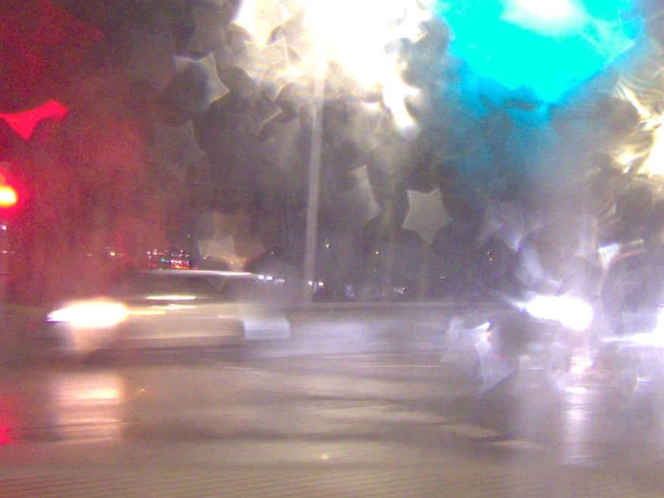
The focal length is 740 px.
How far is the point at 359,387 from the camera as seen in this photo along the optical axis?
8646 millimetres

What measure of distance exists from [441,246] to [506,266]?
2.83m

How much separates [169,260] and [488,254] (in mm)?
20693

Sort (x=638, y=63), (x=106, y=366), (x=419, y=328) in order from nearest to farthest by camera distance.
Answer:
(x=638, y=63)
(x=106, y=366)
(x=419, y=328)

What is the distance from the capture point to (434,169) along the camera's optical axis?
24.7m

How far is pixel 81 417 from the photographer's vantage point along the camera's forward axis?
6.50 meters

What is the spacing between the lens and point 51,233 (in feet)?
69.5

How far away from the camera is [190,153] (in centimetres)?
4004

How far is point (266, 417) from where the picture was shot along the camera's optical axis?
6765 mm

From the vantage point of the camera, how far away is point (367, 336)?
47.8ft

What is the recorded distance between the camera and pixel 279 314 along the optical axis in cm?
1299

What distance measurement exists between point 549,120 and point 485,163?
76.4ft

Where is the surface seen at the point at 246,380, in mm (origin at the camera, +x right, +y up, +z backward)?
(-1065, -1582, -9150)

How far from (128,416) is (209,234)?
14.8 meters

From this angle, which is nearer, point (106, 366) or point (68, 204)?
point (106, 366)

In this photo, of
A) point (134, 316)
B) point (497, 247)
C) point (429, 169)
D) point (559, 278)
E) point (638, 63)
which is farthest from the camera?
point (497, 247)

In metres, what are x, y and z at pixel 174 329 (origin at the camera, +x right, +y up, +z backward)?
(-2.55, -1.26, -11.90)

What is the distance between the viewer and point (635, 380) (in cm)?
1037

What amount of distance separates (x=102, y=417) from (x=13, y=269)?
21793 millimetres

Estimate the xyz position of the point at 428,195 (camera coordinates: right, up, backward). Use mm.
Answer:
(3206, 1666, -24468)

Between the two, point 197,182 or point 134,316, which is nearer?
point 134,316

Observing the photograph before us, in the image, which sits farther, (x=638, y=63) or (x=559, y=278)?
(x=559, y=278)

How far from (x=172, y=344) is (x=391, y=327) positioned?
7.66 meters
